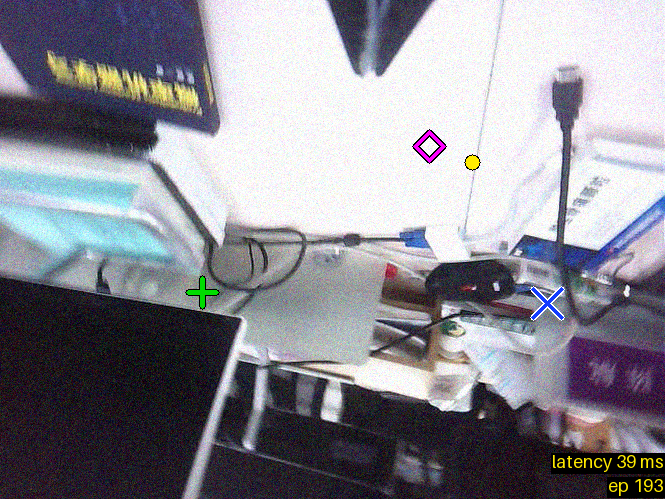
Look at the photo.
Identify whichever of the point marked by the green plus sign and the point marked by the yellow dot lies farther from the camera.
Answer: Probably the point marked by the green plus sign.
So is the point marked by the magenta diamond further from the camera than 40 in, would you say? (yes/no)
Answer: no
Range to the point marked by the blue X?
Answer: Estimated at 23.4 in.
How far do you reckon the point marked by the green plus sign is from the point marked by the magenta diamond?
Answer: Estimated: 15.0 in.
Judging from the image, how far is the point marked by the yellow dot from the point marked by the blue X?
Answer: ~9.9 in
